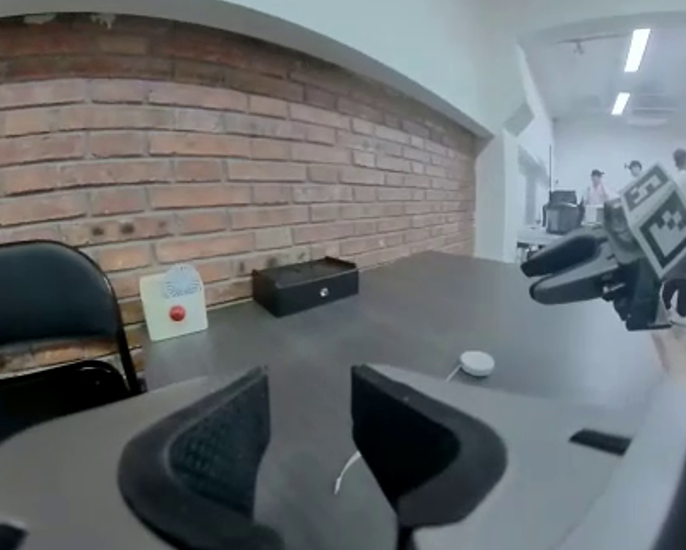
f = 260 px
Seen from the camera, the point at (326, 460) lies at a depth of 236 mm.
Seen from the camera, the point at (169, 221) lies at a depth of 465 mm.
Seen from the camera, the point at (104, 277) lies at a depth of 376 mm.
